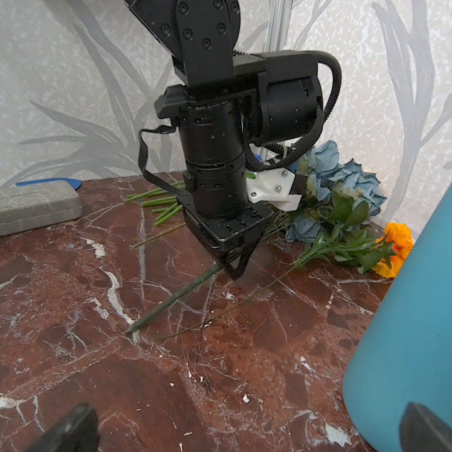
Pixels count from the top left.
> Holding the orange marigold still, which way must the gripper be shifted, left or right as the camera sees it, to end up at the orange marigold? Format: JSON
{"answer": "right"}
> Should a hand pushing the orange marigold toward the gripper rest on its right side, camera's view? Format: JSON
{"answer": "yes"}
